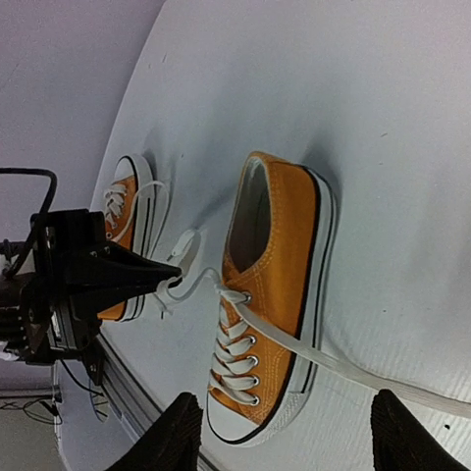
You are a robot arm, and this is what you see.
In the gripper's forward direction, the gap from the tips to the yellow-orange shoe at (277, 249) measures 0.145 meters.
Taken left-right from the claw, the yellow-orange shoe at (277, 249) is located 0.008 meters left.
